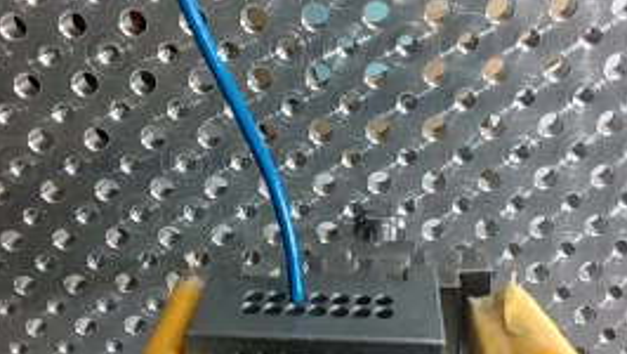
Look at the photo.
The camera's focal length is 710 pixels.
<question>what is distance between the surface at (x=420, y=237) and the surface at (x=128, y=256)
Answer in cm. No need to be exact. Digits only.</question>
<answer>11</answer>
<question>what is distance between the surface at (x=269, y=147) and the surface at (x=215, y=192)
Answer in cm. No need to be exact. Digits only.</question>
<answer>3</answer>
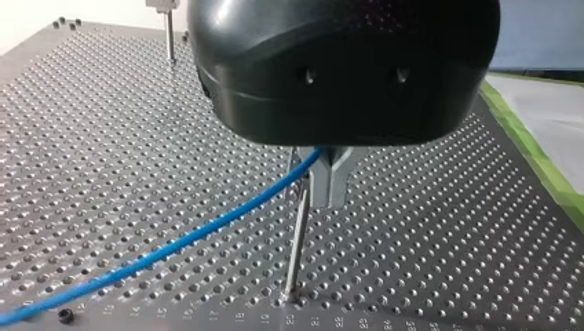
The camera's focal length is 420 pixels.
<question>what is distance between the surface at (x=513, y=200) and the surface at (x=116, y=139)
Answer in cm. No need to be exact. Digits only.</question>
<answer>49</answer>
<question>what is distance between the surface at (x=90, y=239) and the surface at (x=55, y=195)
Answer in cm. No need to be exact. Digits only.</question>
<answer>8</answer>
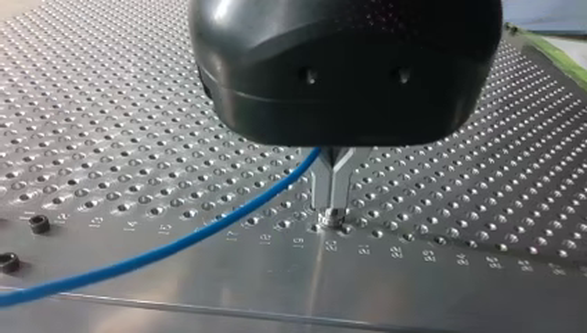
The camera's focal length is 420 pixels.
<question>what is distance between the surface at (x=78, y=171) and the surface at (x=572, y=292)
Answer in cm. No need to be exact. Digits only.</question>
<answer>32</answer>
<question>what is distance between the surface at (x=4, y=315) and the surface at (x=169, y=224)
Answer in cm. No need to be exact. Digits only.</question>
<answer>9</answer>
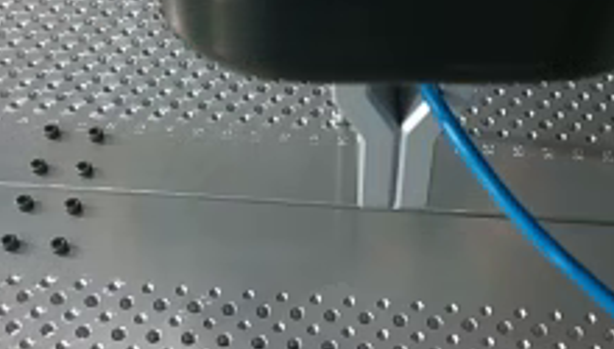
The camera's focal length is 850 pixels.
<question>what is distance between the surface at (x=115, y=233) and the surface at (x=545, y=347)
Answer in cm. No need to be exact. Digits only.</question>
<answer>27</answer>
<question>what is distance between the surface at (x=219, y=132) and the surface at (x=442, y=342)
Answer in cm. No need to be exact. Digits only.</question>
<answer>21</answer>
